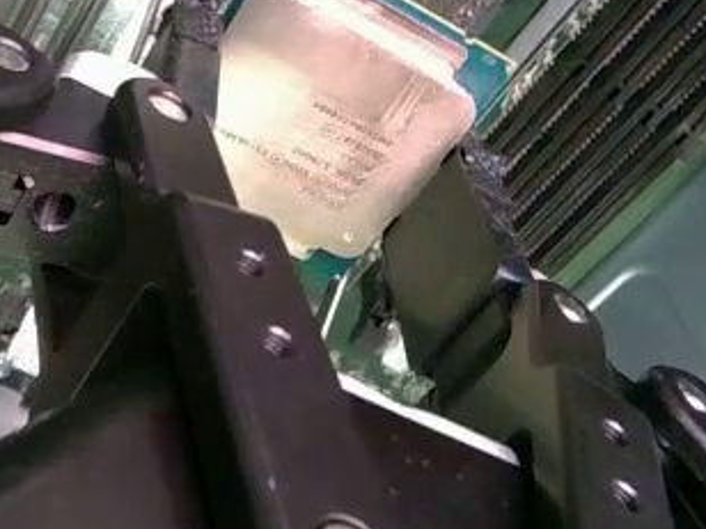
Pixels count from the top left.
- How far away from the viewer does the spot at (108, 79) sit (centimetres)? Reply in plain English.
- It's 11.5cm away.
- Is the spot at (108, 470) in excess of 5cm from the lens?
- Yes.
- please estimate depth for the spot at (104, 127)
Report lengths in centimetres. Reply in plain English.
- Maybe 10.6cm.
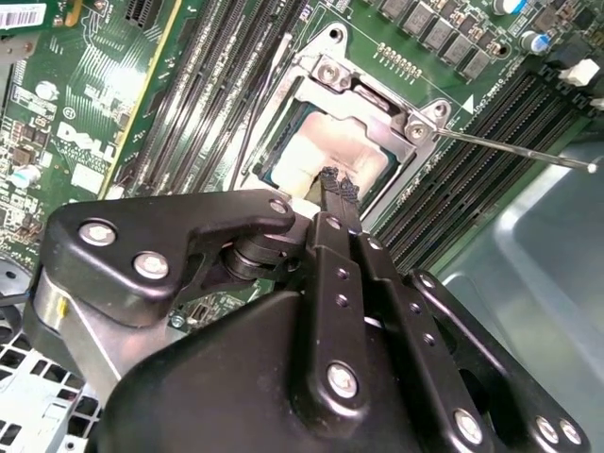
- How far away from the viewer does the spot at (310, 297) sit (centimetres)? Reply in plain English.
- It's 8.2cm away.
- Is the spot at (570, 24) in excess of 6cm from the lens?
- Yes.
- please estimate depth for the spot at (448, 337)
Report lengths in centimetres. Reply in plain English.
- Maybe 10.7cm.
